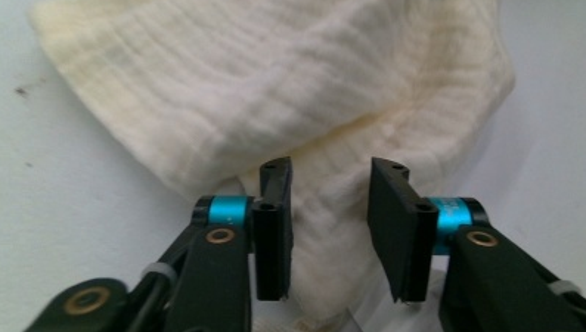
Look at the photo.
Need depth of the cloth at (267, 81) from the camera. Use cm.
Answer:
11.1 centimetres
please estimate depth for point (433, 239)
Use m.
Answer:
0.070 metres
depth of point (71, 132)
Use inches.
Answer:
5.5 inches
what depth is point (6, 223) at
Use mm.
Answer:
119 millimetres
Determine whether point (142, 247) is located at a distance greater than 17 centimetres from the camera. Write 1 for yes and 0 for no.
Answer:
0
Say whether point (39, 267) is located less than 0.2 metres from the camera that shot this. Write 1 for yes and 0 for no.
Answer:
1
